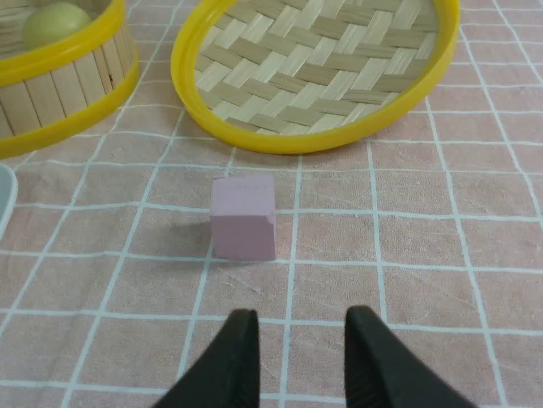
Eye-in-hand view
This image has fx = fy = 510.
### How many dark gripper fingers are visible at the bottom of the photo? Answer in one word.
Two

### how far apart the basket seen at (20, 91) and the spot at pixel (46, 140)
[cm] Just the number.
4.2

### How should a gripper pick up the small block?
Grip opposite sides gently, then lift.

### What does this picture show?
A small pale purple block sits on a surface with a light grid pattern, near woven items with yellow rims, with dark gripper fingers in the foreground.

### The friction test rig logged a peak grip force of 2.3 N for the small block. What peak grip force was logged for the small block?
The peak grip force logged for the small block was 2.3 N.

